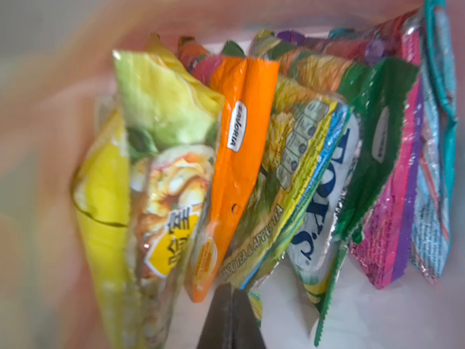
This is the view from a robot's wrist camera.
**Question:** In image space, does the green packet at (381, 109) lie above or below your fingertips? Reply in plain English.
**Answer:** In the picture, the green packet at (381, 109) is above the fingertips.

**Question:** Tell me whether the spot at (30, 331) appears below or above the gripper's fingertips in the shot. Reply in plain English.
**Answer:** The spot at (30, 331) appears below the gripper's fingertips in the shot.

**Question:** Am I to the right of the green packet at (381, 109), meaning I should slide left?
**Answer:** No.

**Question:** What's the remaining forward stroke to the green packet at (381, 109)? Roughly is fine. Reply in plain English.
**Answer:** Moving straight along its axis, the tool tip reaches the level of the green packet at (381, 109) after 2 in.

